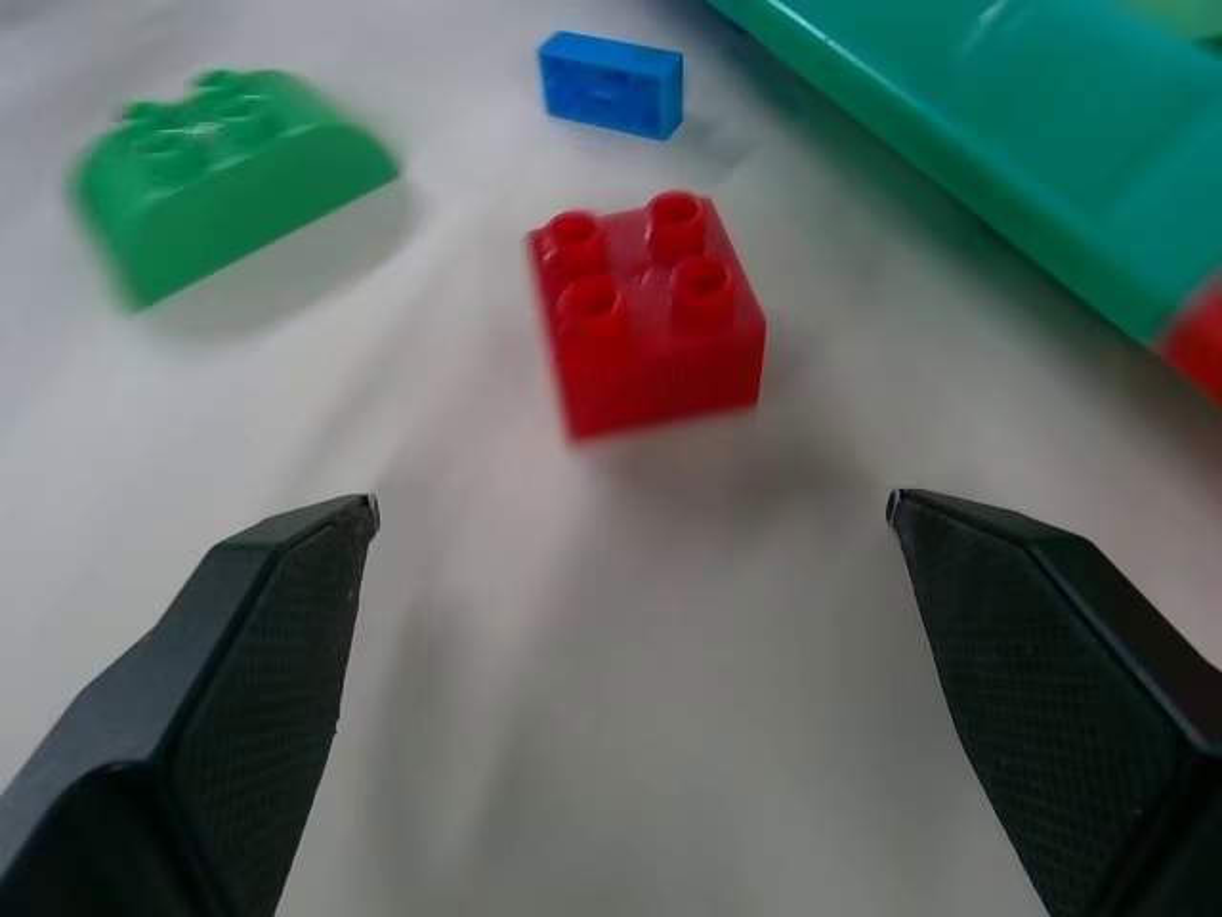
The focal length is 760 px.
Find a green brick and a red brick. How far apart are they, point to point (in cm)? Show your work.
Green brick: pixel (228, 176), depth: about 14.7 cm
Red brick: pixel (650, 314), depth: about 11.1 cm
Difference in the image plane: about 8.7 cm
Depth difference = 14.7 - 11.1 = 3.6 cm
Total distance = sqrt(difference in the image plane^2 + depth difference^2) = sqrt(8.7^2 + 3.6^2) = 9.4 cm
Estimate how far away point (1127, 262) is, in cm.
9.1
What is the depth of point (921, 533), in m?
0.095
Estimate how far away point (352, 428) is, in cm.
12.7
